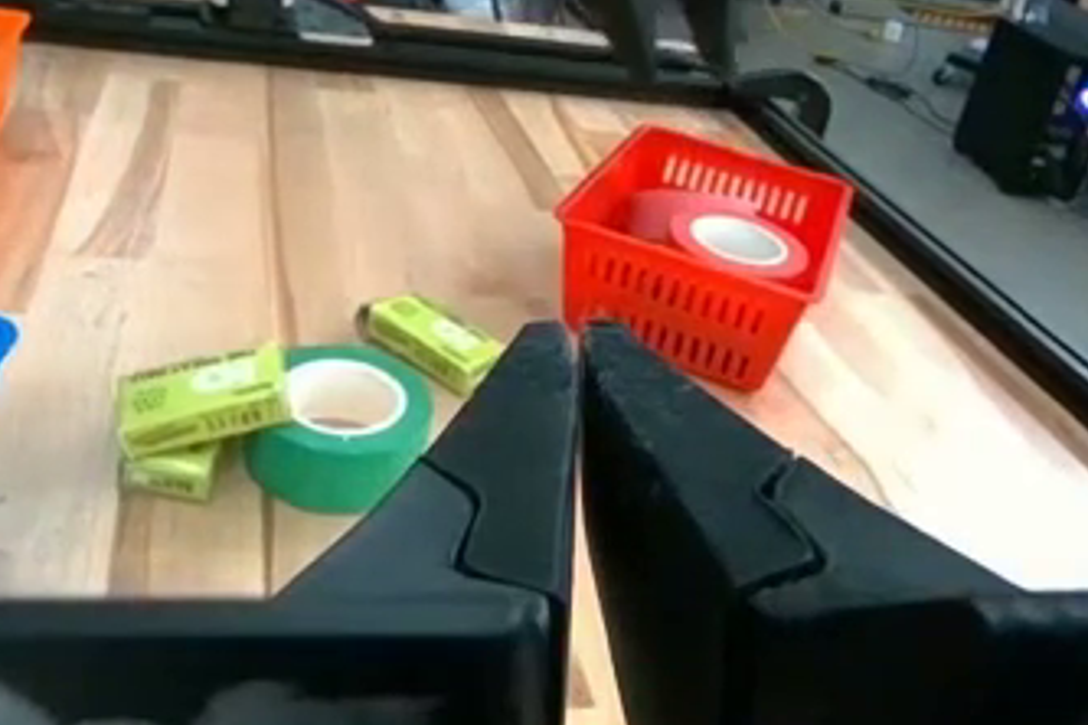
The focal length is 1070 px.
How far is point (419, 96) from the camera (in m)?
0.739
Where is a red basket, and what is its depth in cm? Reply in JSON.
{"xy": [713, 318], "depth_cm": 45.2}
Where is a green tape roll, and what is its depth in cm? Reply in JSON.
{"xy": [328, 462], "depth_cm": 33.8}
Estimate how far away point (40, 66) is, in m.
0.659
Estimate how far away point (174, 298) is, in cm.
44.9
